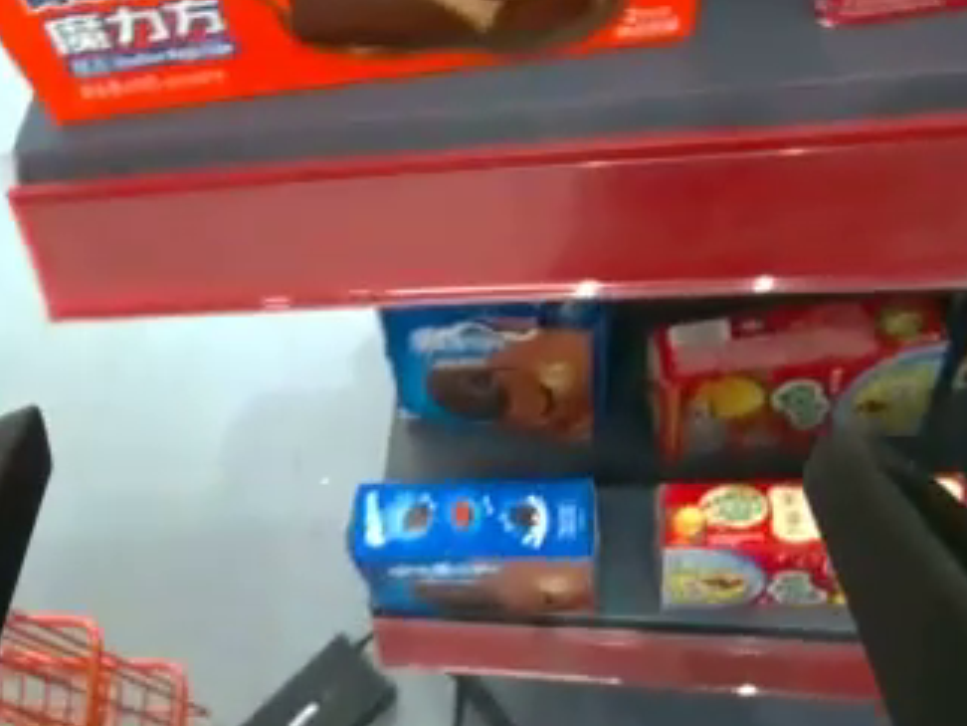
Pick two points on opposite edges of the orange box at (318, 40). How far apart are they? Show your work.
Real size ≈ 16.9 cm
Edges: (1, 40), (676, 40)
Size in the image = 676 - 1 = 675 px
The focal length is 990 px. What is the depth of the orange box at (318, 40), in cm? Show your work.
Depth = focal length · real size / size in the image = 990 · 16.9 / 675 = 24.8 cm
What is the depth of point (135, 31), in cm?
24.5
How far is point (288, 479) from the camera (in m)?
1.191
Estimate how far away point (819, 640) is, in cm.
54.4
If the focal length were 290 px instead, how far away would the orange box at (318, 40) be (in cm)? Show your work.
Depth = focal length · real size / size in the image = 290 · 16.9 / 675 = 7.3 cm
